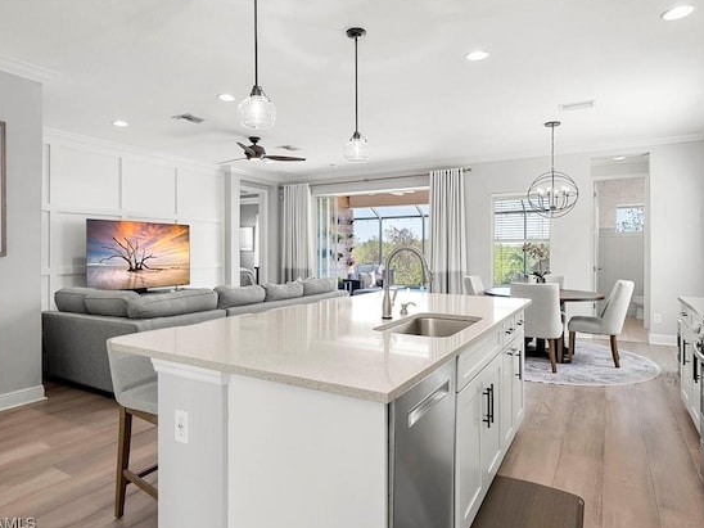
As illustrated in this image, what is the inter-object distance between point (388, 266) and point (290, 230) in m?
6.44

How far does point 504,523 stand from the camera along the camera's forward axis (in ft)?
6.79

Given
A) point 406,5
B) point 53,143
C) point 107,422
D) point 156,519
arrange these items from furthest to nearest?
point 53,143, point 107,422, point 406,5, point 156,519

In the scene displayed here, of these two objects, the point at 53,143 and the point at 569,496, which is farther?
the point at 53,143

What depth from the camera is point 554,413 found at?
345 cm

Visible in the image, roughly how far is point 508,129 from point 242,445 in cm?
495

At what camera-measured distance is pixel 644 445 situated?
288 centimetres

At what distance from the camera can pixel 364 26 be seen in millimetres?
2951

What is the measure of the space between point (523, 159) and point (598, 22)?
12.6 feet

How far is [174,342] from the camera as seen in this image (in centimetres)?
176

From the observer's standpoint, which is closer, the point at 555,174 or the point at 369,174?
the point at 555,174

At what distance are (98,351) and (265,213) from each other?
5302 millimetres

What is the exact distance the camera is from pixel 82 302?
4.09 metres

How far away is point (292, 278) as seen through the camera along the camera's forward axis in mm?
8665

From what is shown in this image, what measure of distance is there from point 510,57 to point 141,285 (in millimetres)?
5470

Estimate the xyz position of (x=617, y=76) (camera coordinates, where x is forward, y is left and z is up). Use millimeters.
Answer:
(3725, -2194, 1550)

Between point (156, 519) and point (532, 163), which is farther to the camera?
point (532, 163)

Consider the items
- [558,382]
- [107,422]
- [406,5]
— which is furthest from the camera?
[558,382]

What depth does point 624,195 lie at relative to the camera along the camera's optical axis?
8399mm

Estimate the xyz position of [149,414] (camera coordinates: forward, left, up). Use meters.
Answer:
(1.95, 0.86, -0.64)

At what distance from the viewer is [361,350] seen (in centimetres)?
165

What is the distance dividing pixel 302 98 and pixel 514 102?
6.70 ft

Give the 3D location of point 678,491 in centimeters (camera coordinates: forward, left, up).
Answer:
(233, -170, -118)
